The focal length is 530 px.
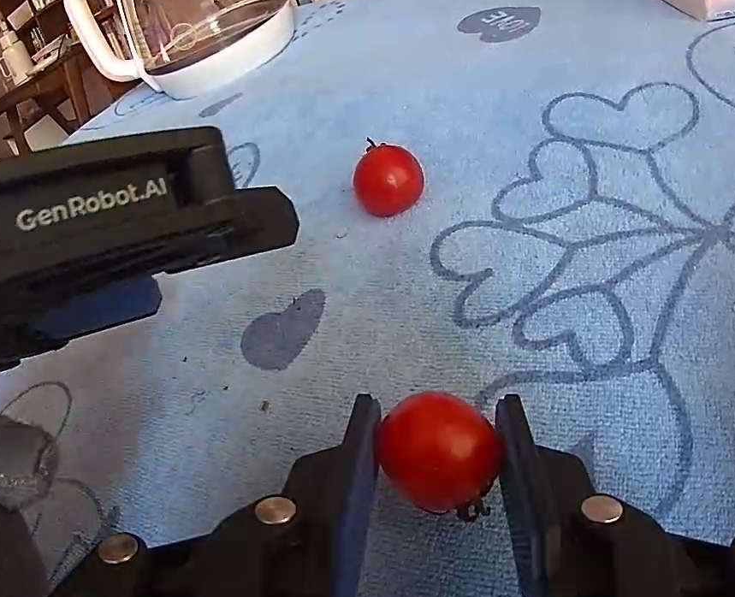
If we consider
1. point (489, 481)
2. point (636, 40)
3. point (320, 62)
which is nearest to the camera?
point (489, 481)

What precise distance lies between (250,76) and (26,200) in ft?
1.180

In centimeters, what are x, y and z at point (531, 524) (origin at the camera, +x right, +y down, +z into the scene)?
(2.6, 3.7, 7.7)

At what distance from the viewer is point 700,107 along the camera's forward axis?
0.654ft

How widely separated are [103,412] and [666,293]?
215 mm

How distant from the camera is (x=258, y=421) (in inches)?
6.63

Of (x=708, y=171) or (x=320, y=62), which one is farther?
(x=320, y=62)

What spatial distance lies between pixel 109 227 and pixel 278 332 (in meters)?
0.114

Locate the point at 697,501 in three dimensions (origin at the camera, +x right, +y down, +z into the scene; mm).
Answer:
(79, 51, 103)

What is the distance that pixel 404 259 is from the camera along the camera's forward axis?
0.647 ft

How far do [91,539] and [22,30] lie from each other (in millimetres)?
2870

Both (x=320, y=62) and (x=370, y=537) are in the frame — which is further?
(x=320, y=62)

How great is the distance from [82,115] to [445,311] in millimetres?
2084

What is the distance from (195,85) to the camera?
1.359 feet

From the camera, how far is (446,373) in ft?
0.514

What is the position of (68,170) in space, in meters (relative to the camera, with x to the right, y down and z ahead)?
(-0.051, -0.021, 0.077)

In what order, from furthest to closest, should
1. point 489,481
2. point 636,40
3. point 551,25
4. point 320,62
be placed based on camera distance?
point 320,62 → point 551,25 → point 636,40 → point 489,481

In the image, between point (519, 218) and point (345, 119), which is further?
point (345, 119)

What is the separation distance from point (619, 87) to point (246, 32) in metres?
0.315

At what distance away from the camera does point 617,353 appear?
13.9 centimetres

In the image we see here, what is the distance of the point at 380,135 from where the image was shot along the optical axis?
264 mm

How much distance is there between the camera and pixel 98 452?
7.15 inches

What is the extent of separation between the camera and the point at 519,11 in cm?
33.7
